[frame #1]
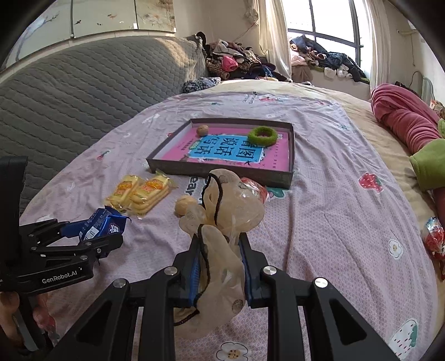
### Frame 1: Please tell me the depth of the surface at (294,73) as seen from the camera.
Approx. 187 centimeters.

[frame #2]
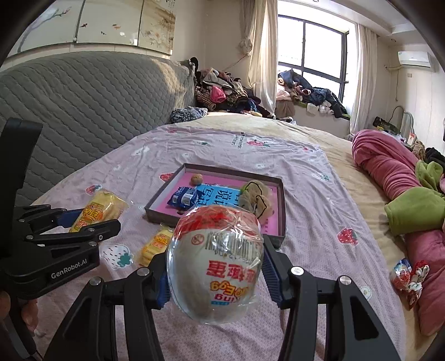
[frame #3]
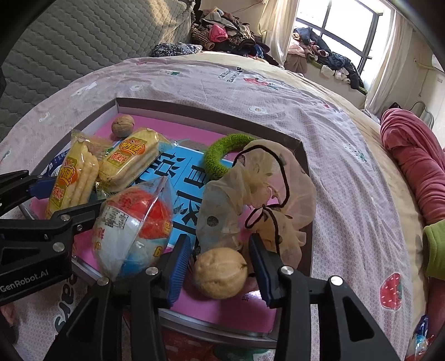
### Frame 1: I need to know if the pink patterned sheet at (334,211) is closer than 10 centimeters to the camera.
No.

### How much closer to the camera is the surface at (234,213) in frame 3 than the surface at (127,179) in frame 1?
19 centimeters.

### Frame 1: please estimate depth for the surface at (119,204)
Approx. 26 centimeters.

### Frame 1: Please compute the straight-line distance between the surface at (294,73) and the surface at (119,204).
Approx. 271 centimeters.

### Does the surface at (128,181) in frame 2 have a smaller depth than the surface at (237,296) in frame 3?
No.

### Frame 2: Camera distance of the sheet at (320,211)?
Approx. 41 centimeters.

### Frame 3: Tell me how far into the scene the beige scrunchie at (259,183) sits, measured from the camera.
Approx. 12 centimeters.

